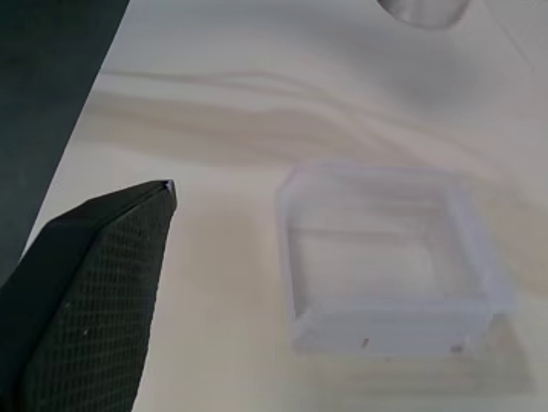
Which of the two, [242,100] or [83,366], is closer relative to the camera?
[83,366]

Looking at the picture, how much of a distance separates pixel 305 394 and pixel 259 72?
27.1 cm

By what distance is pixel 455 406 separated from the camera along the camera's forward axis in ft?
0.922

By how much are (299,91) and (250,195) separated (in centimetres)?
13.0

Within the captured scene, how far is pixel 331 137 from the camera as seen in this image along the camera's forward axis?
1.386 ft

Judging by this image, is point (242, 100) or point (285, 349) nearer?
point (285, 349)

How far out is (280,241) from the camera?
33.4cm

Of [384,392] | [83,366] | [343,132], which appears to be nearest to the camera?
[83,366]

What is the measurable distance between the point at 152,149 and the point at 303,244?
0.377 feet

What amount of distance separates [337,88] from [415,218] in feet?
0.500

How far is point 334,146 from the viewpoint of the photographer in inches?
16.34

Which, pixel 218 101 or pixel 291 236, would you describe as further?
pixel 218 101

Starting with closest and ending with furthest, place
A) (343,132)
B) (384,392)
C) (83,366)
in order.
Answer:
1. (83,366)
2. (384,392)
3. (343,132)

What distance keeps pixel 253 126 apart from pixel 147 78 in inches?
3.43

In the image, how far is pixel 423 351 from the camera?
0.973 ft

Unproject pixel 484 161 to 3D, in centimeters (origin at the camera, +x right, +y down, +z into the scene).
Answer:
(15.5, -3.2, 42.9)

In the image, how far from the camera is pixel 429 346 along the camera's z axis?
0.964ft

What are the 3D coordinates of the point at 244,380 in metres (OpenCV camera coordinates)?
(-0.012, 0.076, 0.276)

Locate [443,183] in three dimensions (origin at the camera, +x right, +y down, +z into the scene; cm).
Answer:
(10.1, -1.4, 35.3)

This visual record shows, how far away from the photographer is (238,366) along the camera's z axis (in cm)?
28.0

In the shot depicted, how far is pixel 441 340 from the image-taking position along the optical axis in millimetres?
292

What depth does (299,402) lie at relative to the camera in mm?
273

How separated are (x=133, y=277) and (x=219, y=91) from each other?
36.9cm
